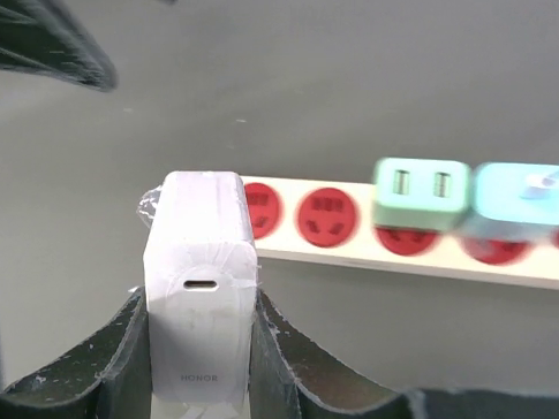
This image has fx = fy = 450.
[request] If the camera faces along -z, as in OpenGL, which would have the smaller z coordinate, the white plug or the white socket strip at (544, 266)?
(a) the white plug (b) the white socket strip
[reply] (b)
[request] Suppose the right side of the image were blacked out. Would the white socket strip be hidden?
(a) no (b) yes
[reply] (b)
[request] Suppose the planner flips the frame vertically. Which side, left or right, holds the white socket strip?
(a) left (b) right
[reply] (b)
[request] Suppose a cable pulls the white plug and the white socket strip toward the lens at the same speed. Does the white socket strip arrive first?
(a) yes (b) no
[reply] (b)
